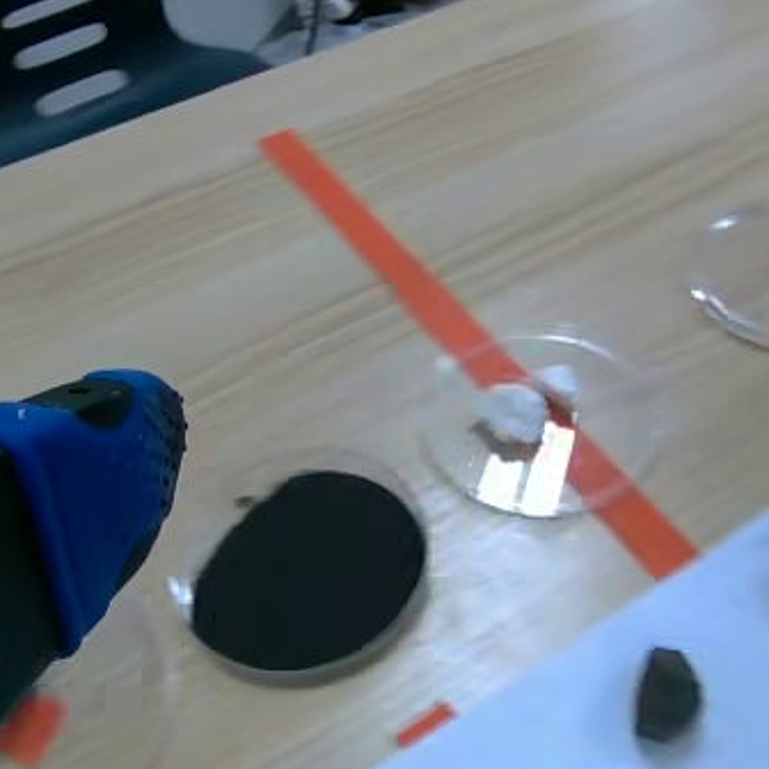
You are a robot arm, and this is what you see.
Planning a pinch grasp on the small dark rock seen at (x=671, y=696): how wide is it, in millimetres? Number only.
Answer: 18
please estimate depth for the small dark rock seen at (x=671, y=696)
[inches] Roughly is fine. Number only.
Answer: 10
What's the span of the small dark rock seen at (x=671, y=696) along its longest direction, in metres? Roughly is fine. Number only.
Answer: 0.03
